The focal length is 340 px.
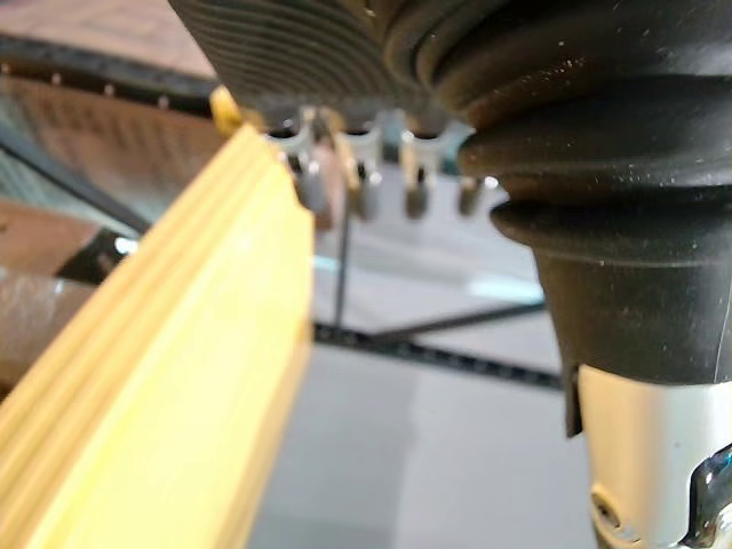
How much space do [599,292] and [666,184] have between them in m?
0.026

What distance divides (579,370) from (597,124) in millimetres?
60

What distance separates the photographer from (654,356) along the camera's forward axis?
0.230ft

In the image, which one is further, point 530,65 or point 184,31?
point 184,31

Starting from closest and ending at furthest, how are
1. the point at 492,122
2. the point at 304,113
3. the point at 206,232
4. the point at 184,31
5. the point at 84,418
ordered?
the point at 492,122
the point at 304,113
the point at 84,418
the point at 206,232
the point at 184,31

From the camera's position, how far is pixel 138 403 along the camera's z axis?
6.79 inches

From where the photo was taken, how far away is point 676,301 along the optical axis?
0.208ft

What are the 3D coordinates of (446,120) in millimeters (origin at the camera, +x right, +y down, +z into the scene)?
(19, -44, 91)

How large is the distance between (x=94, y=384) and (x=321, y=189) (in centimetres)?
13.8

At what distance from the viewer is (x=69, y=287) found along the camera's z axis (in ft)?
1.102

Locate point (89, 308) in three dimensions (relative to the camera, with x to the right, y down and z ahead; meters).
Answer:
(-0.152, 0.012, 0.184)

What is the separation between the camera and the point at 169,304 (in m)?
0.193

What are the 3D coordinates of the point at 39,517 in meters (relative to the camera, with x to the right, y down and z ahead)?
(-0.125, 0.086, 0.126)

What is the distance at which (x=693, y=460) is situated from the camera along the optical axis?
0.078 meters

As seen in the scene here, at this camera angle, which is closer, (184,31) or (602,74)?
(602,74)

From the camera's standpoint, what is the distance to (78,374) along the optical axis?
16.0 centimetres

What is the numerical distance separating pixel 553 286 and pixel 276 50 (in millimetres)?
80

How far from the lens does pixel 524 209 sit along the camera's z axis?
2.74 inches

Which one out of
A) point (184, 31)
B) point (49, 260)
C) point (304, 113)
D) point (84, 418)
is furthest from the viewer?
point (184, 31)

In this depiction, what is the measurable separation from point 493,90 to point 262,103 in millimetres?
59

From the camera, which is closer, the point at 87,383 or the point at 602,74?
the point at 602,74

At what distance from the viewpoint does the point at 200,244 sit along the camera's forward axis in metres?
0.225

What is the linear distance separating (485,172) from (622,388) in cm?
5.7
